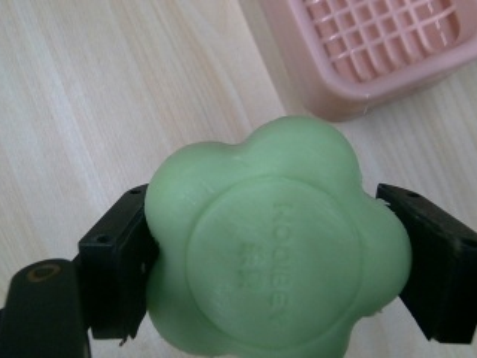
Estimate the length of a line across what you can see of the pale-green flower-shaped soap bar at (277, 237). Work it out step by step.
True size ~ 5.5 cm
Opposite edges: (154, 237), (406, 237)
Apparent size = 406 - 154 = 252 px
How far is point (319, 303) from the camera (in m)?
0.06
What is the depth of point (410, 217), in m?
0.08
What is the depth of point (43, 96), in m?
0.17
